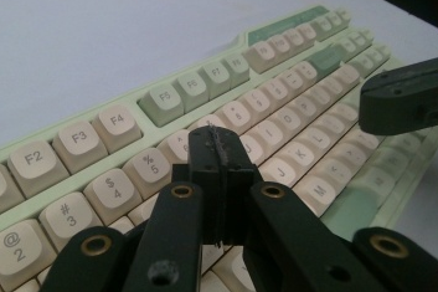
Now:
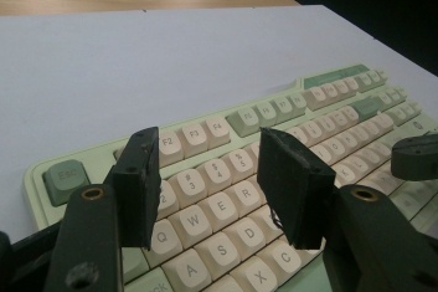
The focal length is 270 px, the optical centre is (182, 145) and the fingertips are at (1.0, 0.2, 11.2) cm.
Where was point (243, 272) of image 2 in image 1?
out of view
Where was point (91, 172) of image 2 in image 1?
out of view
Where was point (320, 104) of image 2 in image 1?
[269, 64]
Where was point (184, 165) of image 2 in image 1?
[71, 184]
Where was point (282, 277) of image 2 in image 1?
out of view
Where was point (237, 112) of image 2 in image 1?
[149, 93]
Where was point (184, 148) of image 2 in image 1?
[65, 160]
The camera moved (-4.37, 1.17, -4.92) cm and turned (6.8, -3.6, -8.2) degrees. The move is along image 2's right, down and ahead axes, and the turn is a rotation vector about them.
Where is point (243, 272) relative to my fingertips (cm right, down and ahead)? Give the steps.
In image 1: out of view, so can't triangulate
Depth by eye ~ 12.6 cm
Right of the camera = (x - centre x) * depth / focal length = (243 - 182) * 12.6 / 270 = 2.8 cm
Down from the camera = (y - centre y) * depth / focal length = (272 - 145) * 12.6 / 270 = 5.9 cm
Offset = (right, down, depth) - fingertips = (2.8, 5.9, 12.6) - (1.0, 0.2, 11.2) = (1.8, 5.7, 1.4) cm
Between the fingers? no
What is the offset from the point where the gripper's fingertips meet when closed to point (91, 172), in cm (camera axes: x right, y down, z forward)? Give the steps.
In image 1: out of view, so can't triangulate
Depth by eye ~ 14.3 cm
Right of the camera = (x - centre x) * depth / focal length = (91 - 182) * 14.3 / 270 = -4.8 cm
Down from the camera = (y - centre y) * depth / focal length = (172 - 145) * 14.3 / 270 = 1.4 cm
Offset = (right, down, depth) - fingertips = (-4.8, 1.4, 14.3) - (1.0, 0.2, 11.2) = (-5.8, 1.2, 3.1) cm
Between the fingers? no
